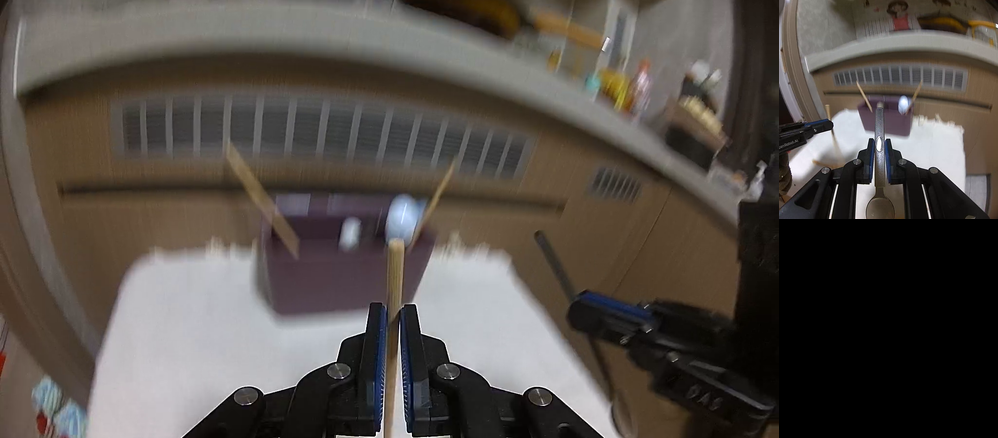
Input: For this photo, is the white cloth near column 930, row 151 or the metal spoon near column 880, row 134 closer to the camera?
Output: the metal spoon
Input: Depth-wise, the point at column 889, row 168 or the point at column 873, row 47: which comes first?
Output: the point at column 889, row 168
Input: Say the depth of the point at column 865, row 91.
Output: 44.3 cm
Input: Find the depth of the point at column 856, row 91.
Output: 46.7 cm
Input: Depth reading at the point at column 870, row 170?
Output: 6.9 cm
